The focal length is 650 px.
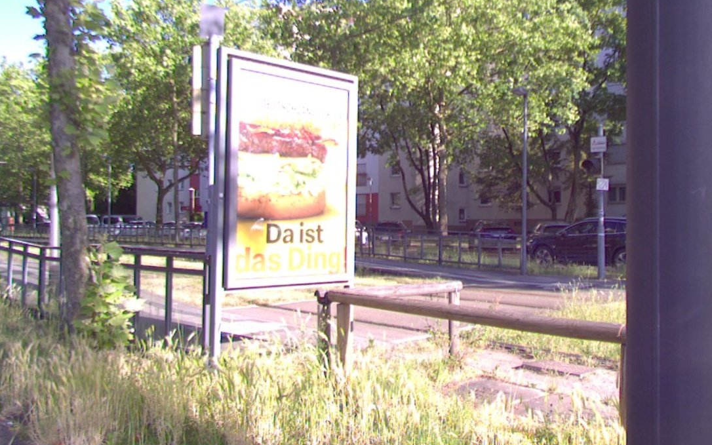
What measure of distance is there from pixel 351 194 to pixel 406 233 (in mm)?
13172

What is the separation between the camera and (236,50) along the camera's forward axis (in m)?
5.56

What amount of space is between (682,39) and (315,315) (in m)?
8.46

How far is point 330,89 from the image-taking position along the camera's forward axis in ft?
20.3

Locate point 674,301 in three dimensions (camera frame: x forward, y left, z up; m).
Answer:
(10.46, -5.36, -1.31)

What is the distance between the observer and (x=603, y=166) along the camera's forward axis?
147 feet

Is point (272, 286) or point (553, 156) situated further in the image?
point (553, 156)

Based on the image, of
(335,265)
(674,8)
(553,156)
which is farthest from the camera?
(553,156)

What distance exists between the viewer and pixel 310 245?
6.02m

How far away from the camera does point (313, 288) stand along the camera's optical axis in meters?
6.00

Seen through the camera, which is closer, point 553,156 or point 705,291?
point 705,291

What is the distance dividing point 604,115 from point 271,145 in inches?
1373

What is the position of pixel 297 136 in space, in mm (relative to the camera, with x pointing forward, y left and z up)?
(5925, 508, 748)

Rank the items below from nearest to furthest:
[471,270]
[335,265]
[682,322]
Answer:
[335,265], [682,322], [471,270]

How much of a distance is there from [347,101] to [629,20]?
4477 millimetres

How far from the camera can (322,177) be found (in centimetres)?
612

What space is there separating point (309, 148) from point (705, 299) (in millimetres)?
7647

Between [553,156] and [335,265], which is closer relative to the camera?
[335,265]

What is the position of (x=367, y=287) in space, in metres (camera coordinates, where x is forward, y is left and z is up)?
(5.23, -0.10, -0.50)

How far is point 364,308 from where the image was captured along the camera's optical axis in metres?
10.4

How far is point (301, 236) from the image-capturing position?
235 inches

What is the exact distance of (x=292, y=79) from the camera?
5.90 meters

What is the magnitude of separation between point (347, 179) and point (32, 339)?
4.12 meters
